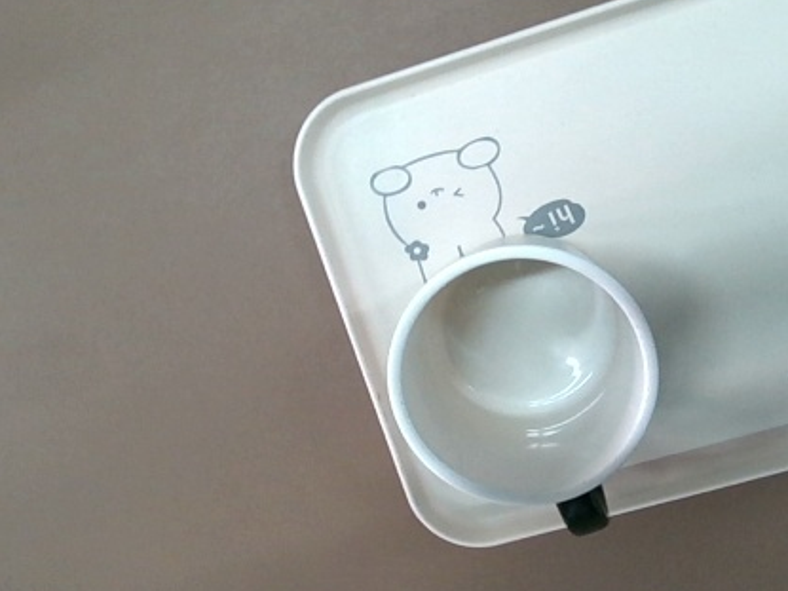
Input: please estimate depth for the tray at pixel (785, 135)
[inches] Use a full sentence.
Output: From where the picture was taken, the tray at pixel (785, 135) is about 12.4 in away.
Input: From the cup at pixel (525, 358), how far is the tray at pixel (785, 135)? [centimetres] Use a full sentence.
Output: The distance of the cup at pixel (525, 358) from the tray at pixel (785, 135) is about 14.9 cm.
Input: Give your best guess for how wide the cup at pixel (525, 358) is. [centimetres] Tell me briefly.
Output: The width of the cup at pixel (525, 358) is 9.5 cm.
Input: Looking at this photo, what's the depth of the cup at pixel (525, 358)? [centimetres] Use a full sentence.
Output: The range from the camera to the cup at pixel (525, 358) is 34.2 cm.
